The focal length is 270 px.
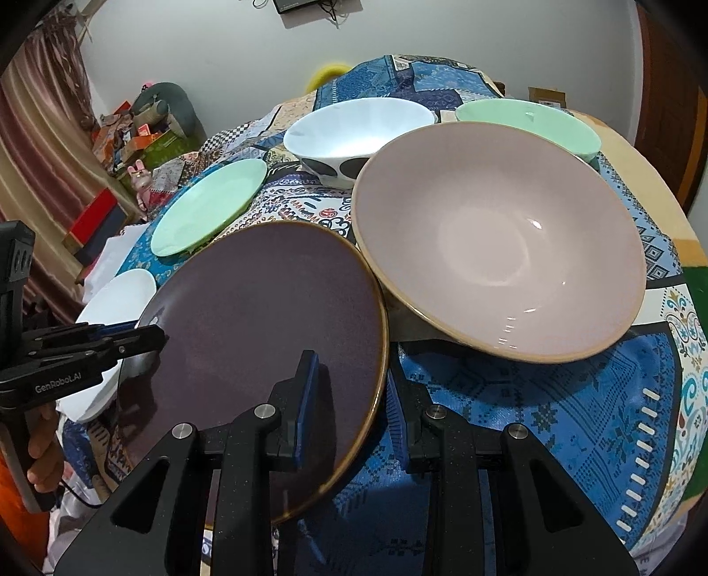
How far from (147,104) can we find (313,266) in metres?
1.943

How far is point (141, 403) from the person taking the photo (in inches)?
5.37

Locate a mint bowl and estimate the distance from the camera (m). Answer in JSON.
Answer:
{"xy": [530, 119], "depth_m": 0.203}

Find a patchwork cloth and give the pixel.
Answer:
(530,421)

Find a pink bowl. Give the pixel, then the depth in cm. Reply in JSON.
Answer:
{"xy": [499, 239], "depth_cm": 15.0}

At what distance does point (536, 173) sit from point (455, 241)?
77mm

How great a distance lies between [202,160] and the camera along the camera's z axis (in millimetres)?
881

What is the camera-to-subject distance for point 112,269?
0.603 m

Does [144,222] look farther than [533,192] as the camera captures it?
Yes

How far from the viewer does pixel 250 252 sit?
0.181 m

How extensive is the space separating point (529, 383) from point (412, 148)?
5.71 inches

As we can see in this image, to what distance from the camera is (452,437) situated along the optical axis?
2.57 inches

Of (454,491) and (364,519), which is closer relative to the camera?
(454,491)

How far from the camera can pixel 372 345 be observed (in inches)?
4.50

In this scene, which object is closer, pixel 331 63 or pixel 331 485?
pixel 331 485

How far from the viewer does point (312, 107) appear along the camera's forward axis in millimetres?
655

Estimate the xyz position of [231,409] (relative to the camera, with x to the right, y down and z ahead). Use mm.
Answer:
(-61, 61, 128)

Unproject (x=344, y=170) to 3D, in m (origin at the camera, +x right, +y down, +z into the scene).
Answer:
(-0.001, -0.102, 0.211)

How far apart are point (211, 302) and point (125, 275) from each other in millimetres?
208

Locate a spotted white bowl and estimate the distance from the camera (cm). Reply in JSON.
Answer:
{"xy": [359, 128], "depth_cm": 27.4}

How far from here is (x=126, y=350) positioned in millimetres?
137
